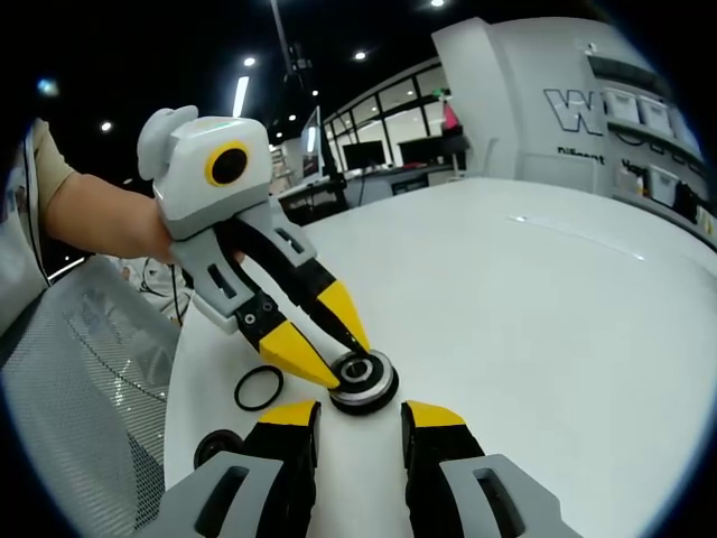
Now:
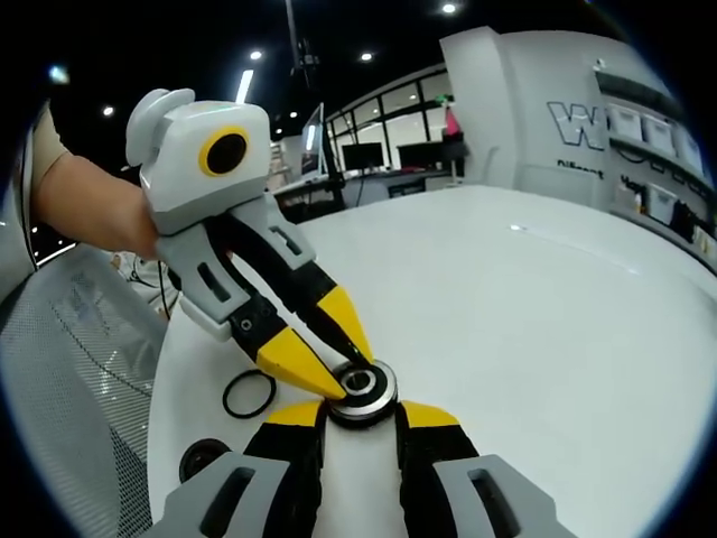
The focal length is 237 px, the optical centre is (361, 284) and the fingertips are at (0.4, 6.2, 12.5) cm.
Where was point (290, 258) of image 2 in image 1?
[293, 256]
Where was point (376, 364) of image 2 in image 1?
[374, 354]
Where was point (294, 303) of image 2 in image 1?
[297, 297]
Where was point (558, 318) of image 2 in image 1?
[557, 306]
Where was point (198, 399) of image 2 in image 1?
[212, 394]
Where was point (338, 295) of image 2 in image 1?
[337, 289]
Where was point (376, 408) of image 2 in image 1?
[373, 393]
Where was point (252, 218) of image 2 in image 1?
[258, 220]
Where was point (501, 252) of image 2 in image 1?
[500, 244]
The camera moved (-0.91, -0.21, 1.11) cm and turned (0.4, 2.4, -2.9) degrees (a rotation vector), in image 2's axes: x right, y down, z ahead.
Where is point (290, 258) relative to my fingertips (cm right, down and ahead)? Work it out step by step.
In image 1: (293, 256)
Lens distortion: small
Corrected for the turn = (293, 256) rotated by (-0.4, -2.4, 2.9) degrees = (284, 254)
Disparity in x = 284 − 290 = -6 px, too small to triangulate
Depth ≈ 13.2 cm
Right of the camera ≈ -4.1 cm
Down from the camera ≈ -1.5 cm
Offset = (right, down, depth) − fingertips = (-4.1, -1.5, 13.2) − (0.4, 6.2, 12.5) = (-4.5, -7.7, 0.7) cm
If I closed now, would that point be between the fingertips? no
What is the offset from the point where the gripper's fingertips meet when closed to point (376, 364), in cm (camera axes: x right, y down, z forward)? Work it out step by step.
In image 1: (374, 354)
Lens distortion: small
Corrected for the turn = (374, 354) rotated by (-0.4, -2.4, 2.9) degrees = (360, 356)
Disparity in x = 360 − 376 = -16 px
Pixels from centre = 360 − 361 = -1 px
Depth = (focal length × move right − pixels from centre × move ahead) / disparity = (237 × (-0.91) − (-1) × 1.11) / (-16) = (-215.67 − (-1.11)) / (-16) = -214.56 / (-16) = 13.4 cm
Right of the camera ≈ 0.9 cm
Down from the camera ≈ 4.7 cm
Offset = (right, down, depth) − fingertips = (0.9, 4.7, 13.4) − (0.4, 6.2, 12.5) = (0.5, -1.5, 0.9) cm
If I closed now, would that point be between the fingertips? maybe
